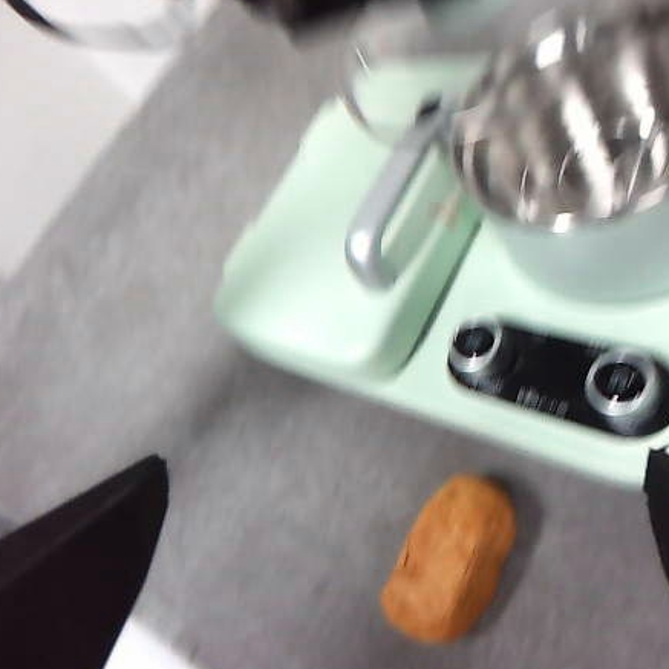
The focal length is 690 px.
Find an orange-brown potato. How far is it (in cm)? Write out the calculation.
Location: (440, 588)
Edge pixels: (416, 639), (489, 480)
Apparent span = √((489 − 416)² + (639 − 480)²) = 175 px
True span ≈ 9.1 cm
Depth = focal length × true span ÷ apparent span = 690 × 9.1 ÷ 175 = 35.9 cm
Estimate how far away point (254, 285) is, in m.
0.489
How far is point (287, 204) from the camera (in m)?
0.522
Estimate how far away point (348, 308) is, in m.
0.435
